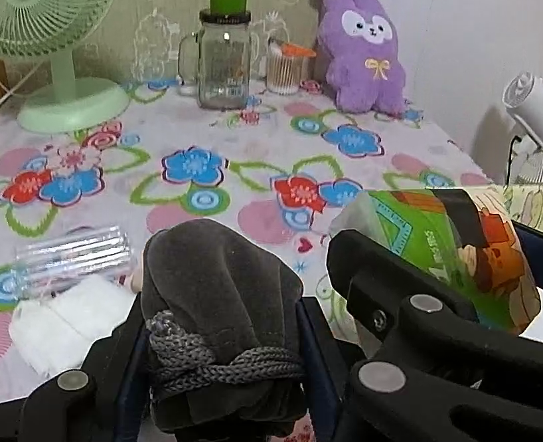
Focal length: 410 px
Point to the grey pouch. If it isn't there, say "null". column 220, row 300
